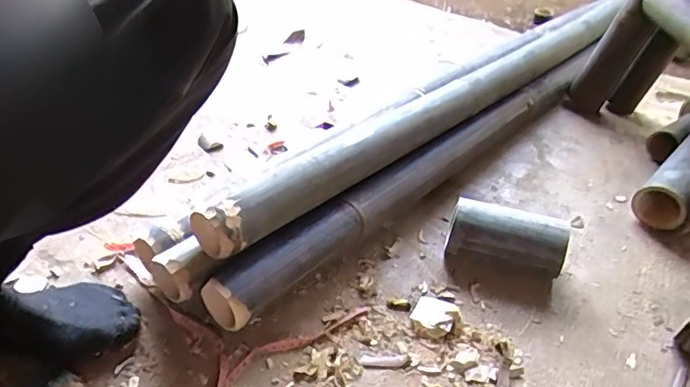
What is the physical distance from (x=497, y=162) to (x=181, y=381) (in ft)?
1.948

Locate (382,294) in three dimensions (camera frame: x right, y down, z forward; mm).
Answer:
(45, 123, 635)

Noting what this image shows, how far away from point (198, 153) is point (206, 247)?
1.084ft

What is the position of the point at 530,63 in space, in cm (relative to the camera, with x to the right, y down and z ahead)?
(33.5, -23.6, 95.2)

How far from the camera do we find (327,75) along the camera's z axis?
108.0 cm

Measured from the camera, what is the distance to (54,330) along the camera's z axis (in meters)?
0.520

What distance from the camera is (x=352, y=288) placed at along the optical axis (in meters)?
0.640

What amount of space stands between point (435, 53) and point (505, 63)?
29.1cm

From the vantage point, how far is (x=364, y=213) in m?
0.649

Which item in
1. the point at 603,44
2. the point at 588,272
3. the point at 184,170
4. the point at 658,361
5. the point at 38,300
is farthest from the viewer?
the point at 603,44

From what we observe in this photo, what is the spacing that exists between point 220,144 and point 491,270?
47.4cm

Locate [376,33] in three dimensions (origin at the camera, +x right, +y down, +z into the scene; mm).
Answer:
(74, -381, 1239)

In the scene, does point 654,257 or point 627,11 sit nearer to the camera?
point 654,257

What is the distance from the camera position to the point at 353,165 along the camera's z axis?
648mm

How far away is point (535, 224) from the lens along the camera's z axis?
65.2 centimetres

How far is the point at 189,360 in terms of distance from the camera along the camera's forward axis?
0.554 metres

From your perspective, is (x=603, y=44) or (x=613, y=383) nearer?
(x=613, y=383)

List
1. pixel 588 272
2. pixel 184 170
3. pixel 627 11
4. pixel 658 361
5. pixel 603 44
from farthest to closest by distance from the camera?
pixel 603 44, pixel 627 11, pixel 184 170, pixel 588 272, pixel 658 361

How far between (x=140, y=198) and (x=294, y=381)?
36.4 cm

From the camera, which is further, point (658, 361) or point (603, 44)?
point (603, 44)

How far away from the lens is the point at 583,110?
1.064 meters

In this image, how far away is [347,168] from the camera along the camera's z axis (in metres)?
0.642

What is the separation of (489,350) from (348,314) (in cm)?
16.4
